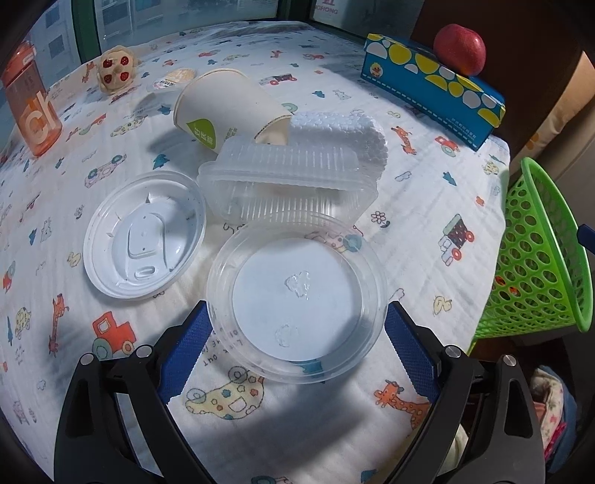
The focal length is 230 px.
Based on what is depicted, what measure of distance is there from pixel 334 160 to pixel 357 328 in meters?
0.093

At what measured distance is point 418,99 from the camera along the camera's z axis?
0.255m

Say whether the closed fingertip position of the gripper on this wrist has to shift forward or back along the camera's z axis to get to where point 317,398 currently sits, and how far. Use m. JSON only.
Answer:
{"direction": "back", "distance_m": 0.030}

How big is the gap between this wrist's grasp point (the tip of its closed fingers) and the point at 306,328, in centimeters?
1.8

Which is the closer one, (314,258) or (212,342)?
(212,342)

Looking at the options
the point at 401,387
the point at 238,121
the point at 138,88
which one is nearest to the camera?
the point at 401,387

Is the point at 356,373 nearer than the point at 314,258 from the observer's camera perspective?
Yes

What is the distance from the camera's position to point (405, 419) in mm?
95

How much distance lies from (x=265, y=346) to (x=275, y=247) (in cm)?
6.1

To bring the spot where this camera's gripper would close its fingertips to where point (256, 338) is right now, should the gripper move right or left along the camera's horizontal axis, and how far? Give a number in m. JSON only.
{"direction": "left", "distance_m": 0.023}

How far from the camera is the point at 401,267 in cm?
14.4

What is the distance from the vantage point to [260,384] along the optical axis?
0.103 m

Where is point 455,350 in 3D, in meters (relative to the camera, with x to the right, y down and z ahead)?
(0.060, 0.042, 0.066)

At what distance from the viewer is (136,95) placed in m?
0.220

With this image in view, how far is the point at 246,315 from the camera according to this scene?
0.121 metres

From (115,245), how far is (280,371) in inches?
5.54

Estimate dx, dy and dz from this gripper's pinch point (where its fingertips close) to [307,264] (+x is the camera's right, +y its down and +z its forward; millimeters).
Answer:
(5, -20, 9)

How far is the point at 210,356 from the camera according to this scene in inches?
4.23

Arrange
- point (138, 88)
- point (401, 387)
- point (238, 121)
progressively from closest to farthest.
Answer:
point (401, 387), point (238, 121), point (138, 88)

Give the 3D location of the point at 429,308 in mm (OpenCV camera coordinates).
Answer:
(87, 45, 131)

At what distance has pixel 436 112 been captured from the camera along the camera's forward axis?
0.820 ft

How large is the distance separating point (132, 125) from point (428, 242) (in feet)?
1.062

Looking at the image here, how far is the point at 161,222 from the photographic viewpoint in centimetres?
13.9

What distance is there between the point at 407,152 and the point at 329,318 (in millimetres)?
185

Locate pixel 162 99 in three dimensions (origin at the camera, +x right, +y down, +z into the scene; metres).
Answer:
(-0.175, -0.180, 0.214)

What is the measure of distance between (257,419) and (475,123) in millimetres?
381
